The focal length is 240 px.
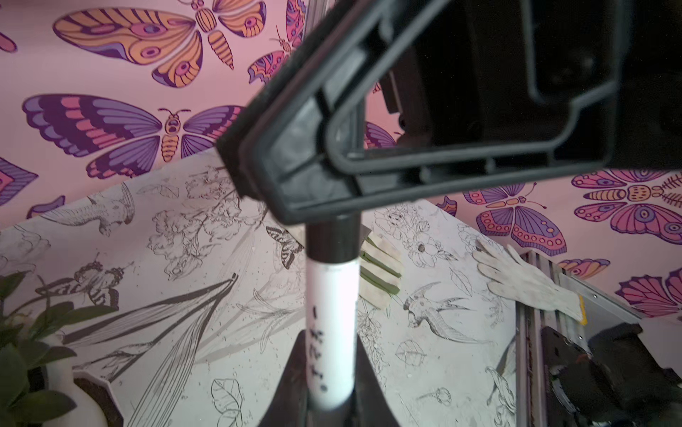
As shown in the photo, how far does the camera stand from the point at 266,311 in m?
0.344

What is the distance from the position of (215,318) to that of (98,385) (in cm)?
11.9

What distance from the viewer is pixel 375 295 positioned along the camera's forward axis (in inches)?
15.63

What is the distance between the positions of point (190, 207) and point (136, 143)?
0.147 m

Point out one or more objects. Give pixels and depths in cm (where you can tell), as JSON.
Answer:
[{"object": "black cap", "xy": [332, 240]}, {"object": "pen", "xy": [332, 317], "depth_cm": 5.8}]

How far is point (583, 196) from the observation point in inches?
19.49

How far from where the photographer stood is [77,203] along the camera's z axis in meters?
0.384

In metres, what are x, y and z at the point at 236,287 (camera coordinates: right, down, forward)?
(-0.136, 0.109, 0.357)

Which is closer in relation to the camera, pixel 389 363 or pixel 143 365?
pixel 143 365

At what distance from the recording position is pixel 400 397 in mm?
313

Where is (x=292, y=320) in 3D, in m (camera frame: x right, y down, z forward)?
(-0.051, 0.150, 0.345)

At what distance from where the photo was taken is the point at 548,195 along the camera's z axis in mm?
525

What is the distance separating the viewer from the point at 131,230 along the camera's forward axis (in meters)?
0.376

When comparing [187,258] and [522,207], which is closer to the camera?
[187,258]

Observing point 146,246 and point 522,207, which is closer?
point 146,246

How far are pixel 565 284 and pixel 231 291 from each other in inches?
27.84

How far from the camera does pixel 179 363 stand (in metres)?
0.281

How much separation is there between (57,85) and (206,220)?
25.0 centimetres
